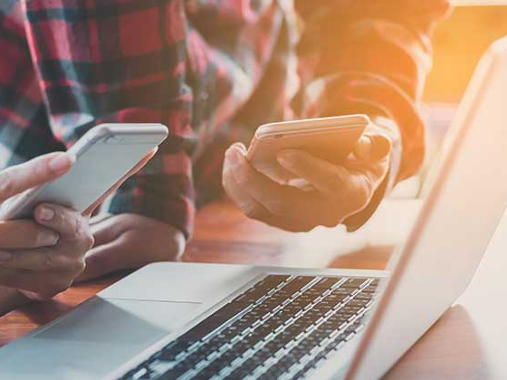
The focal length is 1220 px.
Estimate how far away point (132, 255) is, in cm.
94.1
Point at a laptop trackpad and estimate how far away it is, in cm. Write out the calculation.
Position in the image: (121, 322)
Endpoints: (33, 337), (192, 313)
Apparent size = √((192 - 33)² + (337 - 313)²) = 161 px
True size ≈ 10.1 cm
Depth = focal length × true size / apparent size = 1220 × 10.1 / 161 = 76.5 cm
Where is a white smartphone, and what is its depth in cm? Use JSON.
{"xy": [90, 167], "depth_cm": 74.7}
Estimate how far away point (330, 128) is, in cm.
83.9
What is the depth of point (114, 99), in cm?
103.7
